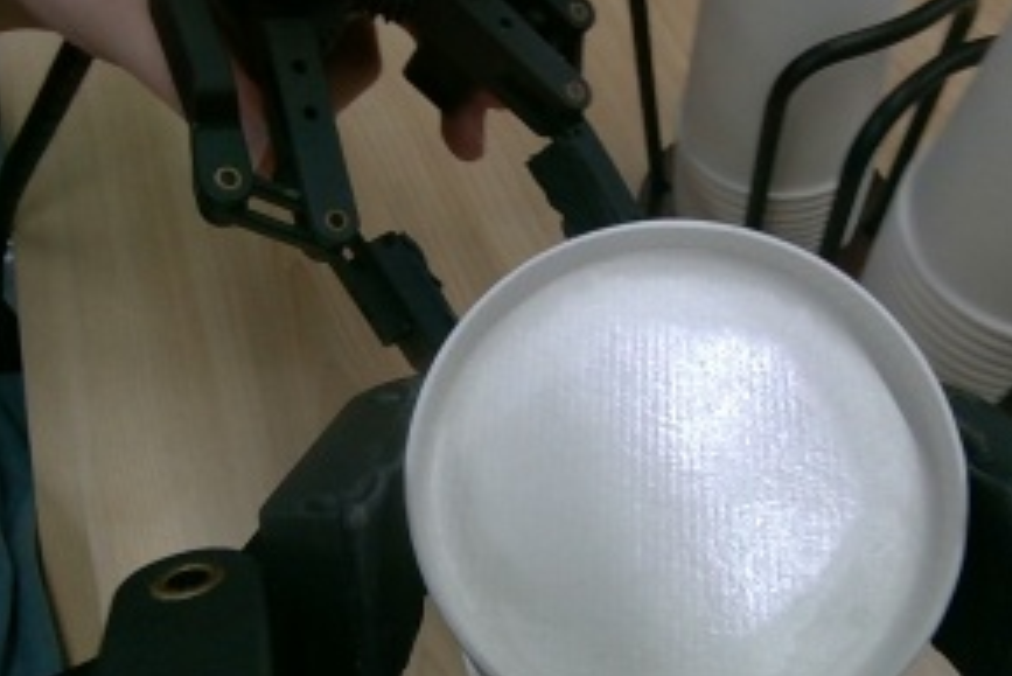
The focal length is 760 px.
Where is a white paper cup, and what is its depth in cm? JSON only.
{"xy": [688, 464], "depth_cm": 7.9}
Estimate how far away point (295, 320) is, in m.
0.331
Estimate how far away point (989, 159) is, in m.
0.162
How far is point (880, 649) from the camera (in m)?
0.072
